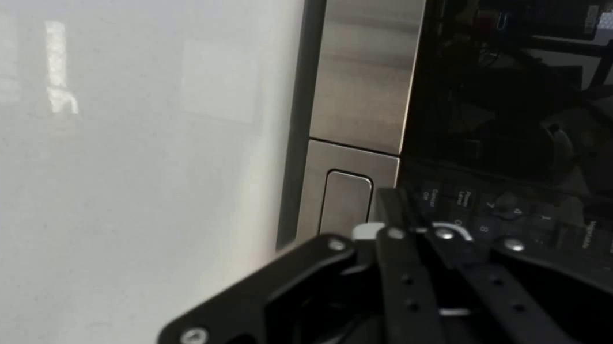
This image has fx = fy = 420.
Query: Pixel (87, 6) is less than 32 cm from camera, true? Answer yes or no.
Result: Yes.
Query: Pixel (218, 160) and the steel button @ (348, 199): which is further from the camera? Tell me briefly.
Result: The steel button @ (348, 199), it's more distant.
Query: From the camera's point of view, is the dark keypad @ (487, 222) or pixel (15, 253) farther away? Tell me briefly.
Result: The more distant is the dark keypad @ (487, 222).
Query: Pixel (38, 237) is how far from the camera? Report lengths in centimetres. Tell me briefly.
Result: Roughly 13.1 cm from the viewpoint.
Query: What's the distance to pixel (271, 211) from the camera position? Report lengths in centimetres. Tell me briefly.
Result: Close to 29.0 cm.
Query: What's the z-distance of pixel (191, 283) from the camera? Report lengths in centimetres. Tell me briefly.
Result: Roughly 22.0 cm from the viewpoint.
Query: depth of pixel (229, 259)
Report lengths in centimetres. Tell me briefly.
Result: 25.1 cm, roughly.
